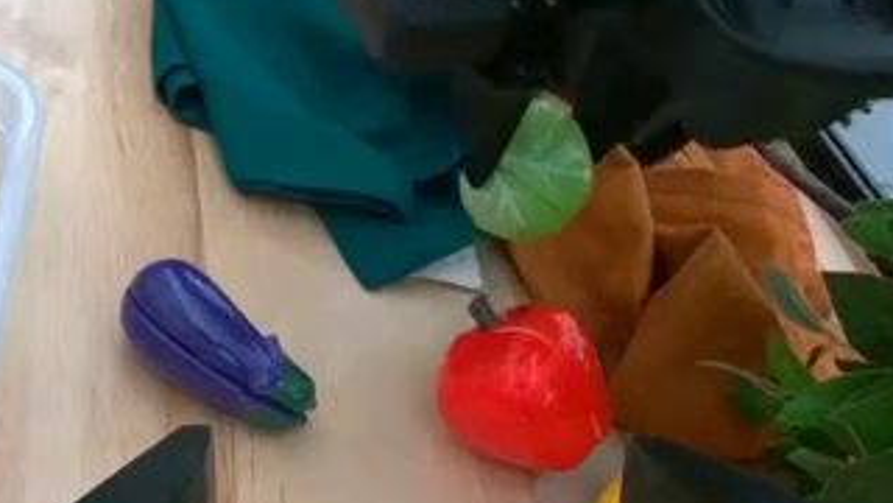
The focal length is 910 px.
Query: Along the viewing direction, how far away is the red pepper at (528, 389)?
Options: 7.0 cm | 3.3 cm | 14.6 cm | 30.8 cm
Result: 30.8 cm
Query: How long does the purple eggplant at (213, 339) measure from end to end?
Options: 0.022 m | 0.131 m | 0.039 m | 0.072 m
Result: 0.072 m
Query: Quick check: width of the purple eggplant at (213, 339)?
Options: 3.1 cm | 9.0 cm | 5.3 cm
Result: 3.1 cm
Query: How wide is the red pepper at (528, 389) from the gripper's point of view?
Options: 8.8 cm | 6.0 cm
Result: 6.0 cm
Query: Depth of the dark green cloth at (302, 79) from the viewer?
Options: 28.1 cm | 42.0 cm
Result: 42.0 cm
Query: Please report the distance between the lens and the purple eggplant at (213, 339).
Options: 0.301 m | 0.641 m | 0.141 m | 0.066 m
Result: 0.301 m
